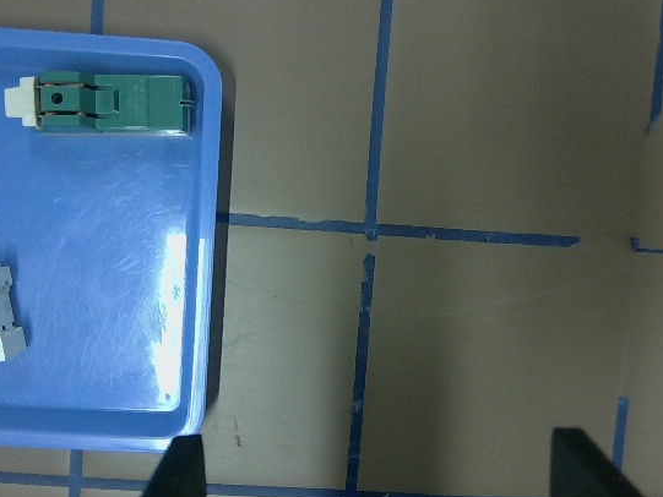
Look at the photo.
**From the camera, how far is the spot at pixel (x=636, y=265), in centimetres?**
50.5

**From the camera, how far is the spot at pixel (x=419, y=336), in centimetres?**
49.9

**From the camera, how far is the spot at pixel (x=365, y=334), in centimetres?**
49.7

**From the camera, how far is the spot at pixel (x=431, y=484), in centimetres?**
51.0

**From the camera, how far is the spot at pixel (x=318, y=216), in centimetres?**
48.7

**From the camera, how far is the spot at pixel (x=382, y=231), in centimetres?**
49.1

